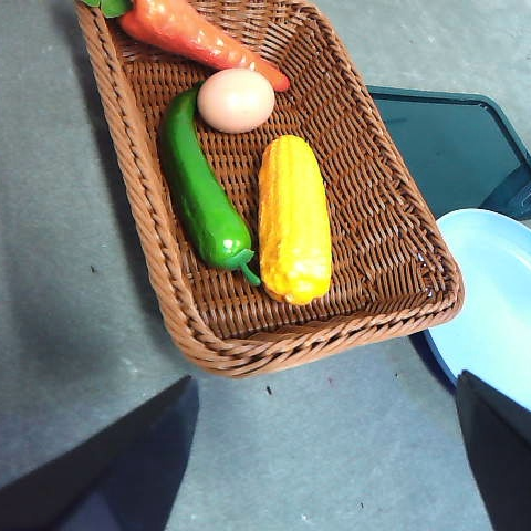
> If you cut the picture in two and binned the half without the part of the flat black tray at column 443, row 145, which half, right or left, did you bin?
left
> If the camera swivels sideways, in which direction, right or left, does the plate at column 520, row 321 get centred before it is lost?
right
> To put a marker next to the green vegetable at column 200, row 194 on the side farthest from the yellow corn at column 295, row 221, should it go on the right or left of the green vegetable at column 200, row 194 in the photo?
left
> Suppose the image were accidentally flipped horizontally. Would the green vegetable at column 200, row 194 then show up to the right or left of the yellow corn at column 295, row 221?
right
